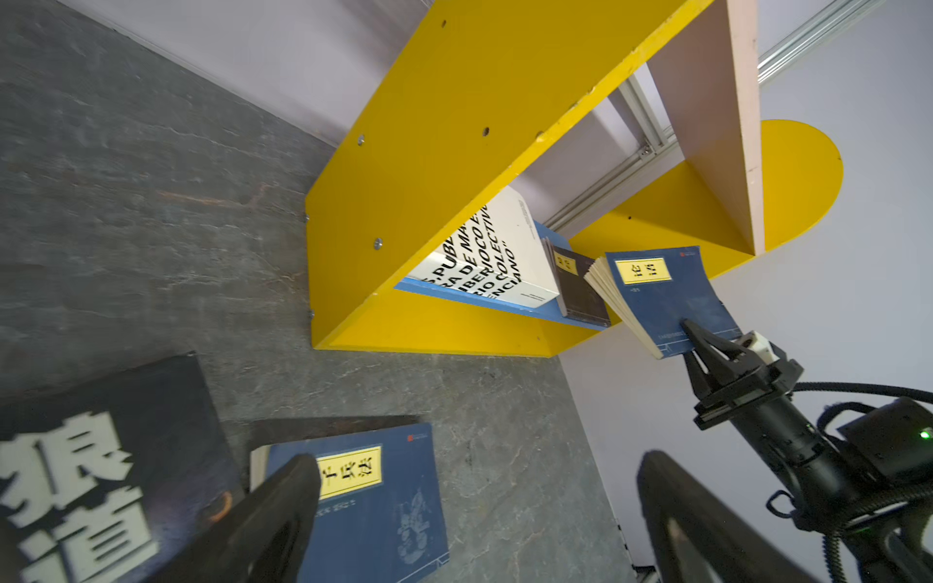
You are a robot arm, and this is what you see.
Suppose the planner mirrors the frame horizontally. Which side, left or right, holds the black book at pixel (121, 472)? Return JSON.
Answer:
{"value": "right"}
Would the smaller navy book at pixel (656, 288) be on the right or left hand side of a person facing the camera head-on? Return JSON.
Answer:
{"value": "left"}
Would it be incorrect to say the smaller navy book at pixel (656, 288) sits farther from the lens than the black book at pixel (121, 472)? Return JSON.
Answer:
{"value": "no"}
Put a dot at the midpoint of the white book at pixel (490, 260) and the smaller navy book at pixel (656, 288): is the white book at pixel (490, 260) to the dot's left or right? Return JSON.
Answer:
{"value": "left"}
If this photo were printed and then turned round through a full circle, which side would the black book at pixel (121, 472) be on, left or right? Return JSON.
Answer:
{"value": "left"}
After applying np.flipud to the image, which would appear higher, the smaller navy book at pixel (656, 288) or the black book at pixel (121, 472)? Return JSON.
Answer:
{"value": "the black book"}
